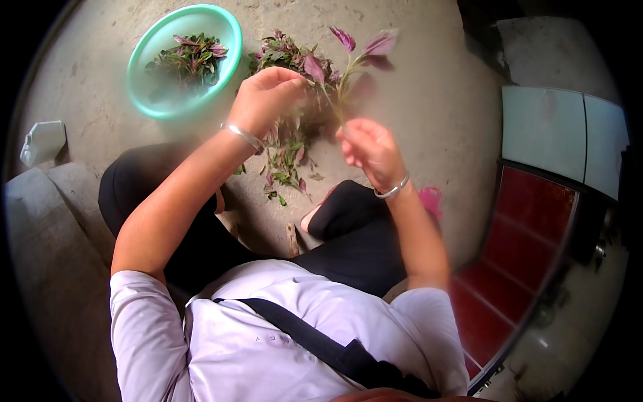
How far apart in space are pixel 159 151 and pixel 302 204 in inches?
21.71

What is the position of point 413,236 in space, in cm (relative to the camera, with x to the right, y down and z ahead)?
(14.9, 6.0, 29.9)

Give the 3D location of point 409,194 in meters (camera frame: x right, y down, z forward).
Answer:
(0.128, -0.006, 0.276)

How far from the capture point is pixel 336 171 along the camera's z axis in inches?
28.78

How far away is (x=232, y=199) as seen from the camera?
626 millimetres

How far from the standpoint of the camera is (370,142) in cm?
25.2

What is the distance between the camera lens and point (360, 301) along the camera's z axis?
21.8 centimetres

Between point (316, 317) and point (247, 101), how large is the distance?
0.783 ft

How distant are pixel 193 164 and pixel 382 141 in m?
0.229

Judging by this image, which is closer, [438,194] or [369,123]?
[369,123]

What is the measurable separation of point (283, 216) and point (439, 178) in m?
0.782

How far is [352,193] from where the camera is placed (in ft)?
1.827

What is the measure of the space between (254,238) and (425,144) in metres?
0.819

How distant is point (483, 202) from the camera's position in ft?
3.649

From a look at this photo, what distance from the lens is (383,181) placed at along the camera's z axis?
0.277 metres

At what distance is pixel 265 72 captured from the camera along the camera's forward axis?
20.5cm

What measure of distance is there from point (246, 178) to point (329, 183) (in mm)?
286

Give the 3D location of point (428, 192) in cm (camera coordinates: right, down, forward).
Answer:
(50.1, -2.9, 85.7)

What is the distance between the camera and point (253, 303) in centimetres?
19.7
